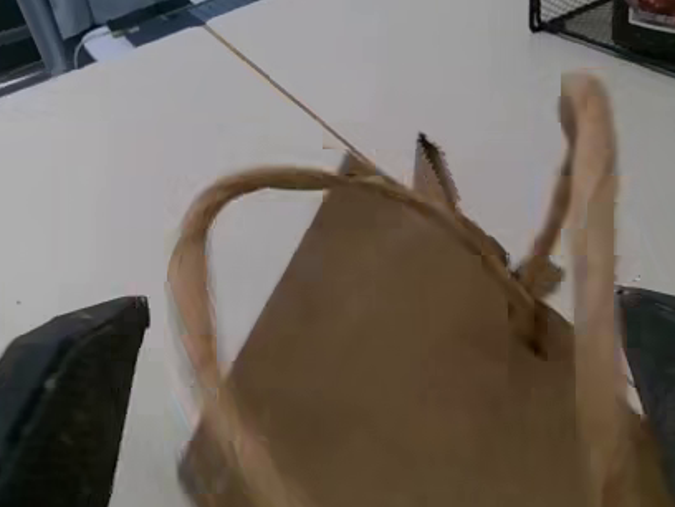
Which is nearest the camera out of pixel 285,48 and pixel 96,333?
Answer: pixel 96,333
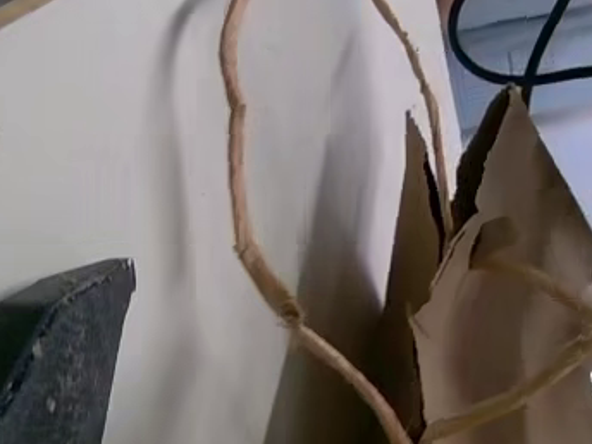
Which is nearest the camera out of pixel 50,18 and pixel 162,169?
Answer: pixel 50,18
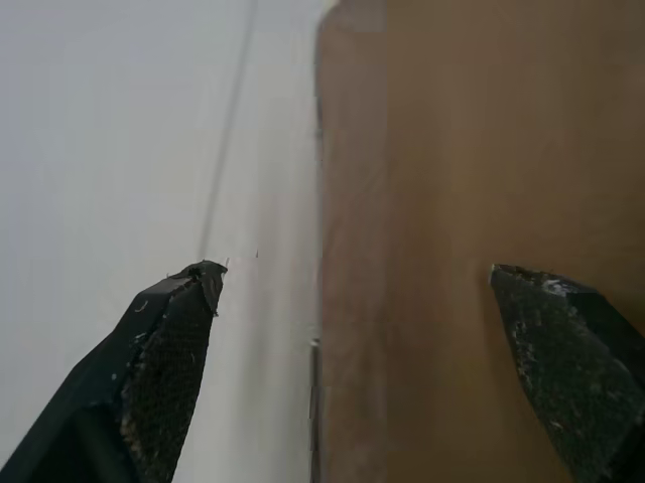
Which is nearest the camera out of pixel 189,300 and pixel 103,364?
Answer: pixel 103,364
